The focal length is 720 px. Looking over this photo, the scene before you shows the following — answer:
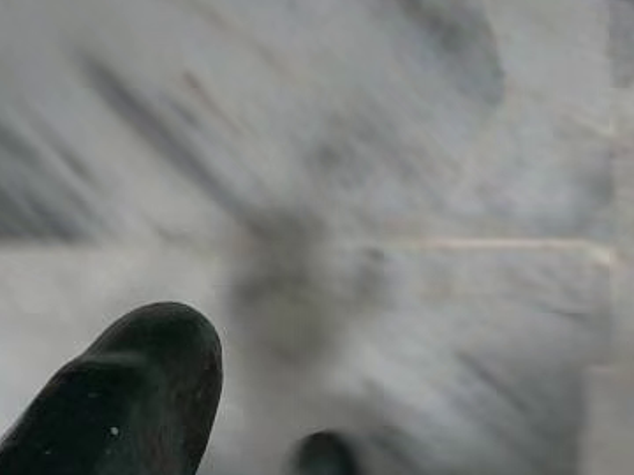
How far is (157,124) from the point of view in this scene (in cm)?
71.2

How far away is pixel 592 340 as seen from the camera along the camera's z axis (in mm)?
672

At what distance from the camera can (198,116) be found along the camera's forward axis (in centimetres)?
71.3

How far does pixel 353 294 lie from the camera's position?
676 mm

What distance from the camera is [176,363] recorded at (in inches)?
3.39

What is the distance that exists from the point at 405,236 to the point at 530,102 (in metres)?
0.191

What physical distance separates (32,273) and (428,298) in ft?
1.202

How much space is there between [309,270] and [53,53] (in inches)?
12.72

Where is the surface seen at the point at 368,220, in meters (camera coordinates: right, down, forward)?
(0.051, -0.015, 0.690)

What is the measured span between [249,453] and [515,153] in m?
0.384

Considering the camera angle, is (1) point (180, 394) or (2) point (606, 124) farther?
(2) point (606, 124)

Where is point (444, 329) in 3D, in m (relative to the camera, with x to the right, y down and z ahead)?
(0.122, 0.088, 0.669)

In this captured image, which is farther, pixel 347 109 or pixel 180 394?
pixel 347 109

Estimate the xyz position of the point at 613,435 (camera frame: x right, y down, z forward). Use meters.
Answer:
(0.284, 0.190, 0.653)

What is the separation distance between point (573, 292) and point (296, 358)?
0.276m

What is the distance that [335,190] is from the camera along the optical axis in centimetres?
69.6

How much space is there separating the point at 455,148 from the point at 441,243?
9.7 centimetres

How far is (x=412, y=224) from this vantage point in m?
0.690

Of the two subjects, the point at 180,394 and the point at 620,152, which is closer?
the point at 180,394

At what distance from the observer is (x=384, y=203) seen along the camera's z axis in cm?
69.4

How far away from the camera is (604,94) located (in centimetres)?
72.1
